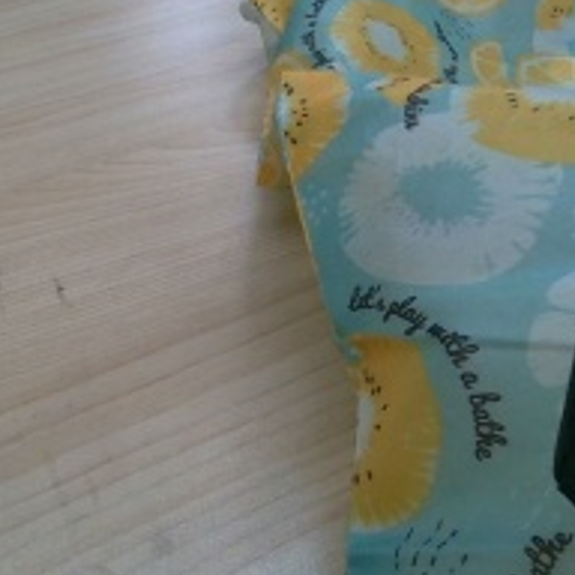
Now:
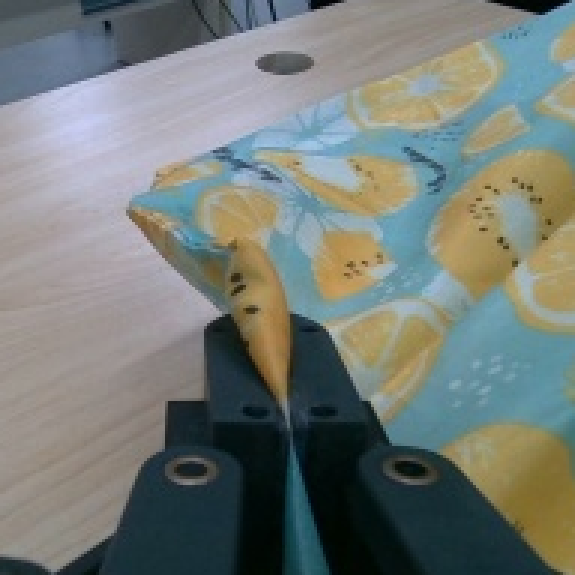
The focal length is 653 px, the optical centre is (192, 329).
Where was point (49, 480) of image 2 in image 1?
[221, 342]
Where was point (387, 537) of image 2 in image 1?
on the gripper
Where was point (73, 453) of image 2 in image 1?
[249, 315]
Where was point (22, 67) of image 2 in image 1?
out of view
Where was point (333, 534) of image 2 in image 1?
on the gripper
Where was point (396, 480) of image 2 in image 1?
on the gripper
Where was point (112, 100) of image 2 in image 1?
out of view
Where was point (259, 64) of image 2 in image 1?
out of view
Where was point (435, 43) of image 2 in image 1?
out of view
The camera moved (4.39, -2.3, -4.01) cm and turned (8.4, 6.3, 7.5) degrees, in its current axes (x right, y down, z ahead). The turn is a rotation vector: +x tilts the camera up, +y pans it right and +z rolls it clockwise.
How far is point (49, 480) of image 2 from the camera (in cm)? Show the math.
Same point in image 1: (221, 342)
Lens distortion: small
Corrected for the turn = (221, 342) rotated by (-8.4, -6.3, -7.5) degrees = (157, 439)
Parallax in x = 157 - 49 = 108 px
Pixels from centre = 157 - 192 = -35 px
Depth = (focal length * move right - pixels from centre * move ahead) / parallax = (653 * 4.39 - (-35) * (-4.01)) / 108 = (2866.67 - 140.35) / 108 = 2726.32 / 108 = 25.2 cm
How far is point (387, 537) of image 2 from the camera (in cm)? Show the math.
Same point in image 1: it moves with the camera, so can't triangulate
Depth by eye ≈ 6.3 cm
